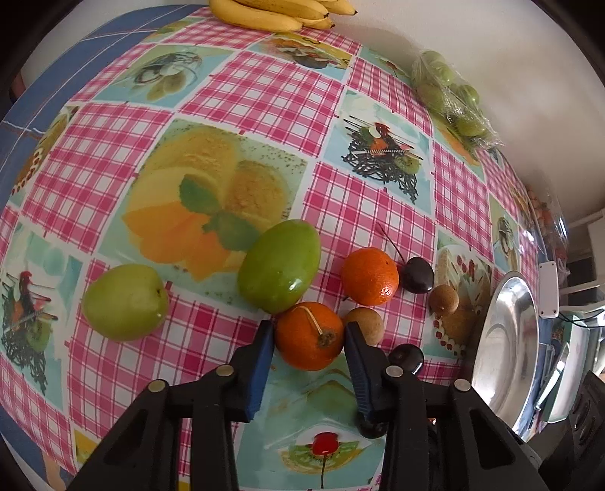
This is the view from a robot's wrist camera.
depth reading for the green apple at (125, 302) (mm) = 79
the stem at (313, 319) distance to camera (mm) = 113
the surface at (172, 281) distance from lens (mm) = 118
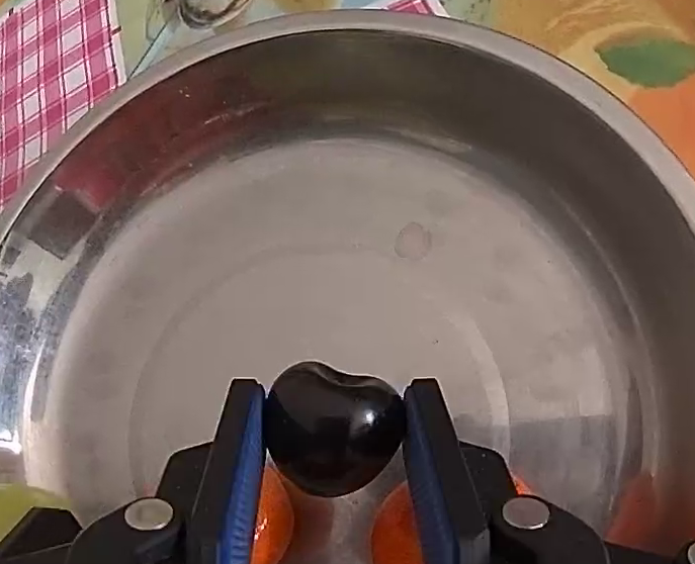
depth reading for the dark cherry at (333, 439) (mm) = 112
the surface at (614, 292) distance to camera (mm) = 150
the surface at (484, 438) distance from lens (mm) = 156
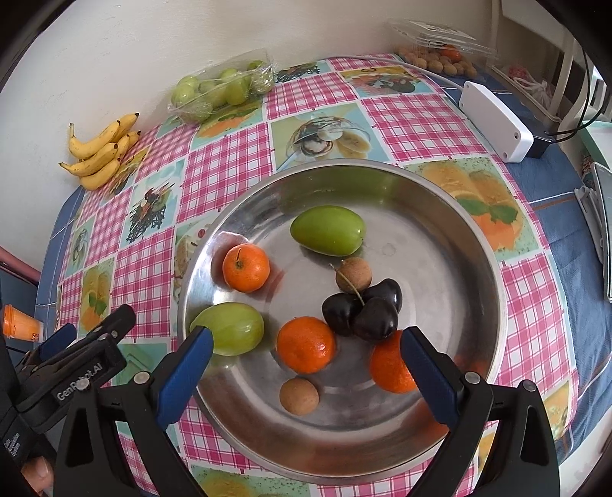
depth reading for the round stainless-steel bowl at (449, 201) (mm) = 142
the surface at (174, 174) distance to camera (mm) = 276
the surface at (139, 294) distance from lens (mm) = 220
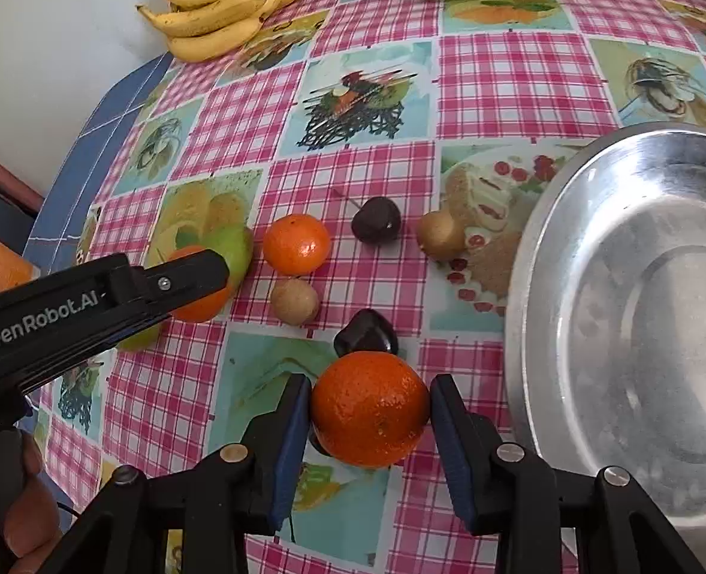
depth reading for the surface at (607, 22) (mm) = 199
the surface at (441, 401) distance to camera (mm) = 100
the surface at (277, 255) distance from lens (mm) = 196
